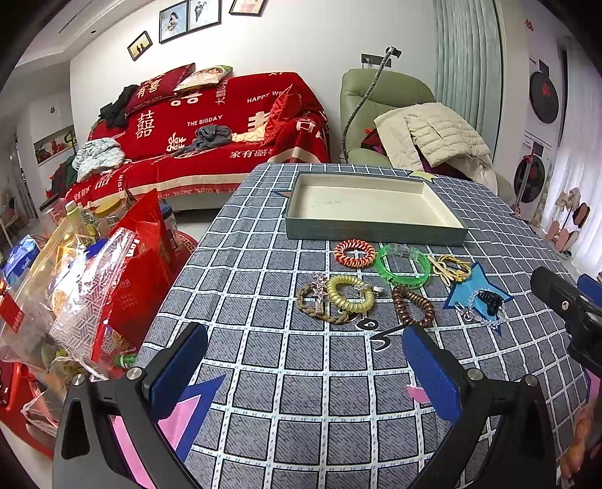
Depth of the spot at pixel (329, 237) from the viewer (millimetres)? It's 329 mm away.
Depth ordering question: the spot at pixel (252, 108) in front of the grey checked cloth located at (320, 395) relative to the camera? nope
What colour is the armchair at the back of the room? The armchair is a soft green.
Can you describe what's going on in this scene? A robot's grippers reach over a table covered with a checked cloth, where a shallow tray sits near a group of bracelets and bangles. Behind it is a living room with a sofa draped in a patterned cover, an armchair with a puffy jacket on it, and framed pictures on the wall. Bags full of packaged items are piled up on the left.
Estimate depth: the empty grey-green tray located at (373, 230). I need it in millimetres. The camera is 315 mm from the empty grey-green tray located at (373, 230).
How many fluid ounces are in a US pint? 16 US fluid ounces
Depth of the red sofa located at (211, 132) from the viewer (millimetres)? Estimated at 1284 mm.
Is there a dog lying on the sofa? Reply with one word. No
